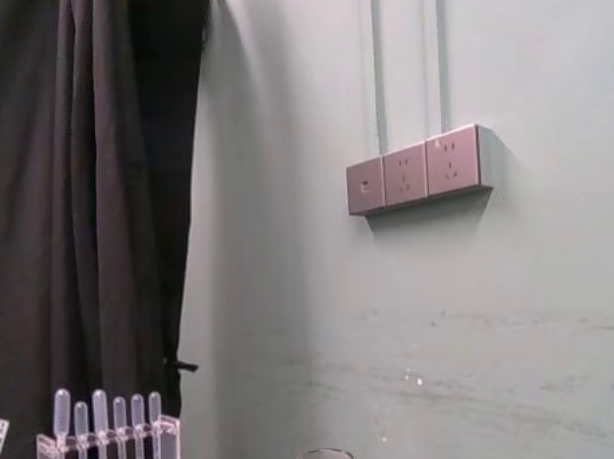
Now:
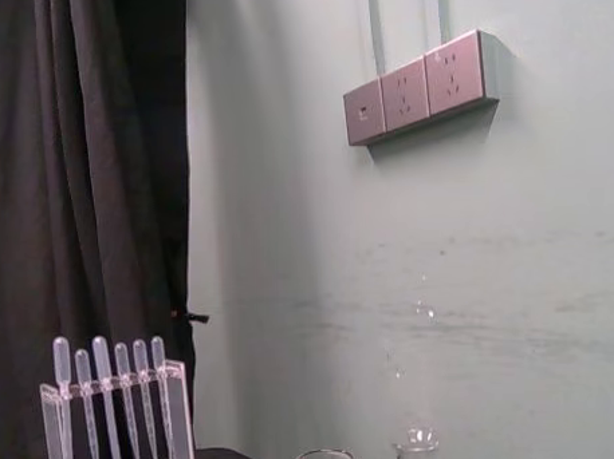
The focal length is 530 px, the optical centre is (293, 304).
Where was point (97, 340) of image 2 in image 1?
[97, 393]
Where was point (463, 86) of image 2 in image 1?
[460, 172]
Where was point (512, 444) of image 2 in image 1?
out of view
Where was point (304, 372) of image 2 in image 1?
[290, 429]
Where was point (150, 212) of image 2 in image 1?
[152, 262]
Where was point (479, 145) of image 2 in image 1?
[473, 226]
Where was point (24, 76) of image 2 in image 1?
[40, 123]
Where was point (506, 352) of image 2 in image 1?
[491, 425]
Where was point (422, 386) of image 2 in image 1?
[408, 452]
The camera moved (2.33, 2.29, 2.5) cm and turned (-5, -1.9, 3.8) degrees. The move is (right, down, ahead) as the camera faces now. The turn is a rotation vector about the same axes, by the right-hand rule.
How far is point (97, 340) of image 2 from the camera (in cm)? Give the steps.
Same point in image 1: (97, 393)
Lens distortion: small
Corrected for the turn = (97, 393) rotated by (5, 1.9, -3.8) degrees = (124, 357)
Shift in x = 124 − 97 = 27 px
Pixels from centre = 124 − 293 = -169 px
Depth = (focal length × move right − pixels from centre × move ahead) ÷ shift = (530 × 2.33 − (-169) × 2.5) ÷ 27 = (1234.9 − (-422.5)) ÷ 27 = 1657.4 ÷ 27 = 61.4 cm
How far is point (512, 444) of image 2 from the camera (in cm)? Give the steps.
Same point in image 1: out of view, so can't triangulate
Depth by eye ≈ 75.9 cm
